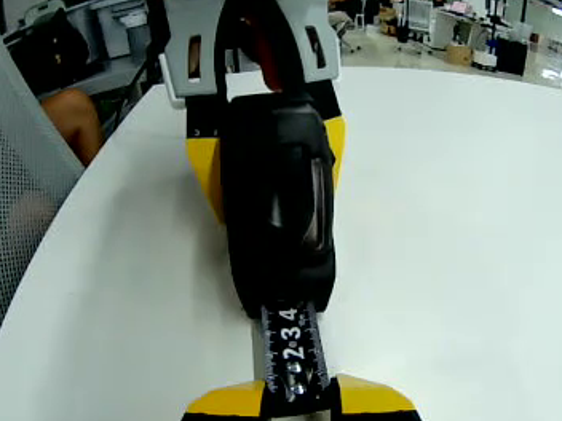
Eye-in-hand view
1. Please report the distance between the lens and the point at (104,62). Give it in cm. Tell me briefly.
I'd say 105.1 centimetres.
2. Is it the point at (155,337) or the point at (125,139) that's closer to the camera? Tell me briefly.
The nearer one is the point at (155,337).
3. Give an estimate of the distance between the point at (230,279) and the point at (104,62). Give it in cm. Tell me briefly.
Roughly 122.9 centimetres.
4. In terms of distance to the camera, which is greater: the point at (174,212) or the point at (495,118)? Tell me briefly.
The point at (495,118) is more distant.
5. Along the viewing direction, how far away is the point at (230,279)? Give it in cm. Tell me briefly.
About 17.2 centimetres.
